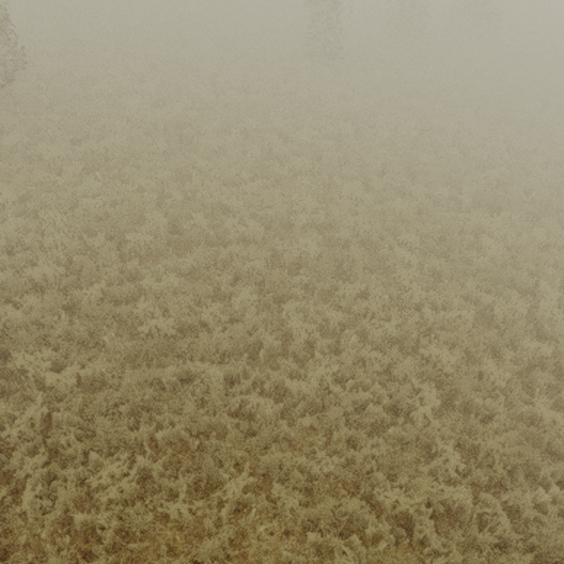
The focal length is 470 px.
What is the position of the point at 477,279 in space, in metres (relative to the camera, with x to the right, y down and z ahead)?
(4.29, -0.06, 10.02)

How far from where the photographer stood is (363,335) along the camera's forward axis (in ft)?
29.2

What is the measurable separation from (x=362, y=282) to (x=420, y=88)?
13445 mm

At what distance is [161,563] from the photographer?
5650mm

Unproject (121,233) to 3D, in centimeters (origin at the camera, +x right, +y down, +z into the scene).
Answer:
(-340, -102, 1012)

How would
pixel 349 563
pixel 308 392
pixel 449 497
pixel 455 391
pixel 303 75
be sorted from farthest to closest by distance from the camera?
pixel 303 75
pixel 455 391
pixel 308 392
pixel 449 497
pixel 349 563

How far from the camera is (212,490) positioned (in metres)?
6.50

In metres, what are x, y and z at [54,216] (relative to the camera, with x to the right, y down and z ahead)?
(-4.66, -1.35, 9.85)

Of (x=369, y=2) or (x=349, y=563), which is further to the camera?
(x=369, y=2)

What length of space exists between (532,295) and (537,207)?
3711 mm

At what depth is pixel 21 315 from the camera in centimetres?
781

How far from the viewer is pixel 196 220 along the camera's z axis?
10246 millimetres

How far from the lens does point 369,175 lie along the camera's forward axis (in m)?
13.2

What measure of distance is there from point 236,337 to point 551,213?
9438 mm

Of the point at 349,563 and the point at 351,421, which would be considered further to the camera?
the point at 351,421

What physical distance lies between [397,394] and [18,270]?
7557 millimetres

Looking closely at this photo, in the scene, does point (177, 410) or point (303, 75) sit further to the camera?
point (303, 75)

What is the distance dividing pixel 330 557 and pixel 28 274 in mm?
6807

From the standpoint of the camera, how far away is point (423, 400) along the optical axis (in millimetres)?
7800

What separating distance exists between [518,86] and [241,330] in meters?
19.6

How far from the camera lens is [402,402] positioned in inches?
297

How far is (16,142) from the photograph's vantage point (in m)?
12.1

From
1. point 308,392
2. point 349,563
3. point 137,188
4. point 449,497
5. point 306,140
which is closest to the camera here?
point 349,563
